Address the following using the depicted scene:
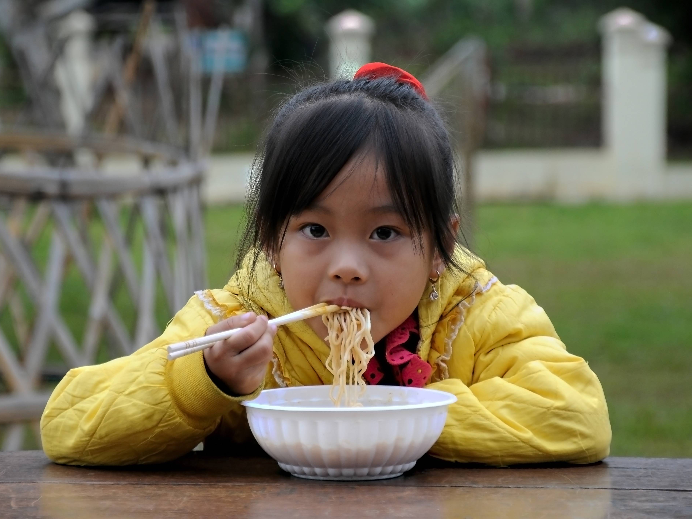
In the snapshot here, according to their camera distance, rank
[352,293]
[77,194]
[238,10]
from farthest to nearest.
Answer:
[238,10]
[77,194]
[352,293]

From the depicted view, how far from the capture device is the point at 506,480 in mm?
1483

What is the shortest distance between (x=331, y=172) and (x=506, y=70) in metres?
15.6

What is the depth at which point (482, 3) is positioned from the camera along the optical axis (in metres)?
23.9

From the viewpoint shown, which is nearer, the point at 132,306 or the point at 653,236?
the point at 132,306

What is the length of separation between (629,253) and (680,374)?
4.38 meters

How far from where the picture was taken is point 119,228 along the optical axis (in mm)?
3772

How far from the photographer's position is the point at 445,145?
1.82m

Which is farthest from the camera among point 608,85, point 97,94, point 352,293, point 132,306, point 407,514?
point 608,85

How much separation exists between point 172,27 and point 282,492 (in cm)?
490

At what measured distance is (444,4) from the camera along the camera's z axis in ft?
77.0

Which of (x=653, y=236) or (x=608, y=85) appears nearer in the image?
(x=653, y=236)

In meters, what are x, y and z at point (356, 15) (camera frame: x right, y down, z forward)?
(0.16, -3.85, 16.03)

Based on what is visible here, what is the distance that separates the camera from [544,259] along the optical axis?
9.29m

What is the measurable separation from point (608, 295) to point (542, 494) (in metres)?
6.45

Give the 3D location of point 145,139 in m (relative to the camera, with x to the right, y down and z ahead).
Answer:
(-1.12, -0.67, 5.66)

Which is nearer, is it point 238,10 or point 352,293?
point 352,293

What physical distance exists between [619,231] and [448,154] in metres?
9.68

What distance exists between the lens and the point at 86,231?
457 centimetres

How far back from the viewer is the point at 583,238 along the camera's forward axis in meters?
10.7

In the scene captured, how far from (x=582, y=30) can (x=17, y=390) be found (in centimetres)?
2111

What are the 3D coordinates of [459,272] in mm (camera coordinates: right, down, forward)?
(208, 23, 1852)

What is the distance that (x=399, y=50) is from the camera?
1697 cm
